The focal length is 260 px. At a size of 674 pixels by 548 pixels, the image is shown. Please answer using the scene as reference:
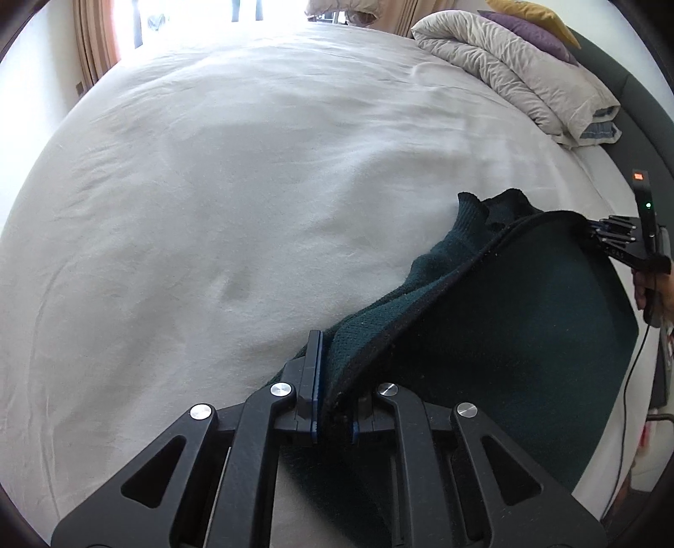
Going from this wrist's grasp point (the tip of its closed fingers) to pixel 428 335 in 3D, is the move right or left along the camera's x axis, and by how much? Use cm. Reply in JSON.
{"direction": "right", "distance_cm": 5.5}

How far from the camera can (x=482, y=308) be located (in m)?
0.143

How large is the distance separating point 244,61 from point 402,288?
424 mm

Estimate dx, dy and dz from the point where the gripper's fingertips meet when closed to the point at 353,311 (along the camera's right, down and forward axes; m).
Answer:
(0.013, -0.013, 0.006)

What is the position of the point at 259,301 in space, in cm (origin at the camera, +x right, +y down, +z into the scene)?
(-3.6, 1.6, 13.0)

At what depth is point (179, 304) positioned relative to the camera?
120mm

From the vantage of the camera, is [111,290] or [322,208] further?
[322,208]

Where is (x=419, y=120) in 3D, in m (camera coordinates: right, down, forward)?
(0.112, -0.187, 0.267)

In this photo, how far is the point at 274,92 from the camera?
243mm

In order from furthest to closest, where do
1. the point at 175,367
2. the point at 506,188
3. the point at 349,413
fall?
the point at 506,188
the point at 175,367
the point at 349,413

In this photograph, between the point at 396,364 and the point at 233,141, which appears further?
the point at 233,141

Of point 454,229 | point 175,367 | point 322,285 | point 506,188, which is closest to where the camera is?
point 175,367

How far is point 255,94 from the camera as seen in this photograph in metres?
0.237

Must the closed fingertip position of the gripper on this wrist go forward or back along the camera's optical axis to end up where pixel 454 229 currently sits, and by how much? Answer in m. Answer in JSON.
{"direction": "forward", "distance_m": 0.046}

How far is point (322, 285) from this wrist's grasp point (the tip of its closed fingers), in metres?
0.029

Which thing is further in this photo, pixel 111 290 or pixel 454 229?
pixel 454 229

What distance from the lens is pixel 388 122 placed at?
245 mm

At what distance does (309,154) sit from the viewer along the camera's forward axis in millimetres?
193

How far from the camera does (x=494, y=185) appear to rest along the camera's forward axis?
22.8 centimetres

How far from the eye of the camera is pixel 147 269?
0.124m

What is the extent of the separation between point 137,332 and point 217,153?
0.146 meters

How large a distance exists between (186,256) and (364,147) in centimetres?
17.2

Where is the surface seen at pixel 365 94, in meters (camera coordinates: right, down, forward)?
(0.047, -0.231, 0.278)

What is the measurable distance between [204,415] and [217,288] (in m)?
0.078

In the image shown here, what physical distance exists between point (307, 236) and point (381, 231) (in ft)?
0.162

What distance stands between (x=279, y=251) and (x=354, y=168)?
0.097 meters

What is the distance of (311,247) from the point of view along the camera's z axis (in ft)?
0.495
